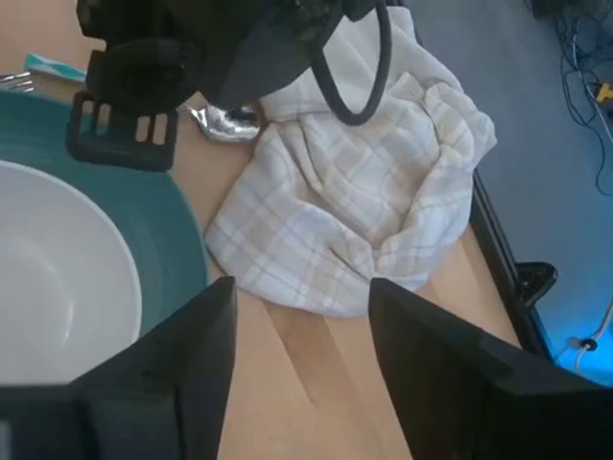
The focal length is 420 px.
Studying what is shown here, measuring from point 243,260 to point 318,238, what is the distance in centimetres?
6.9

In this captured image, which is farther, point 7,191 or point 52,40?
point 52,40

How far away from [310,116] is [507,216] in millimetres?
1930

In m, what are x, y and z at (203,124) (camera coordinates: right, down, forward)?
(-0.086, -0.088, 0.341)

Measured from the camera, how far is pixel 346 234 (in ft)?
1.171

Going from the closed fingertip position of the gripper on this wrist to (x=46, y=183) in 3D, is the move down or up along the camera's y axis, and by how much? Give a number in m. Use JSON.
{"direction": "up", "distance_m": 0.042}

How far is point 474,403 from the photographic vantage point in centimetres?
6.5

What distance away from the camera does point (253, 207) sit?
323mm

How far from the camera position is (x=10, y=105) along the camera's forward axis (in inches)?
9.51

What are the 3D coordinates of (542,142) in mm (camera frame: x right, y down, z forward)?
(1243, -464, 2297)

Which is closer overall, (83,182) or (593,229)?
(83,182)

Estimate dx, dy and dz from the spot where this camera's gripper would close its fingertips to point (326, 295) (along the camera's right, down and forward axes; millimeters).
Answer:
(15, 38, 250)

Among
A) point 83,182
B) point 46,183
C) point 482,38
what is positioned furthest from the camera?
point 482,38

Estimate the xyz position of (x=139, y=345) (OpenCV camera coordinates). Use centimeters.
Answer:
(-2.7, 1.9, 6.5)

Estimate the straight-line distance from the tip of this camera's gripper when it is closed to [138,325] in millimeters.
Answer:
147

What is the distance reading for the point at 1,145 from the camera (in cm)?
24.8

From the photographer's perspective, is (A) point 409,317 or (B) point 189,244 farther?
(B) point 189,244

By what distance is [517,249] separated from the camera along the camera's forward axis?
205.5cm

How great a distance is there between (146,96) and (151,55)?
0.022 metres

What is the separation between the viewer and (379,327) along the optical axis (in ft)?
0.330

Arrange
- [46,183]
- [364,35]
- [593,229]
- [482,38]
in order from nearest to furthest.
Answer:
[46,183] < [364,35] < [482,38] < [593,229]

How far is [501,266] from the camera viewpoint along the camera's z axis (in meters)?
0.518

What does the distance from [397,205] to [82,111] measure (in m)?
0.286

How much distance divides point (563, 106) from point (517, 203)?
0.812 m

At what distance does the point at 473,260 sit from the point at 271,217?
295 mm

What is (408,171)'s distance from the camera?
1.359 ft

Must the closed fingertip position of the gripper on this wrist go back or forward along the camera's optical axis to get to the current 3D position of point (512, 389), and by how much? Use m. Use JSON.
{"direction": "back", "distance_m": 0.050}
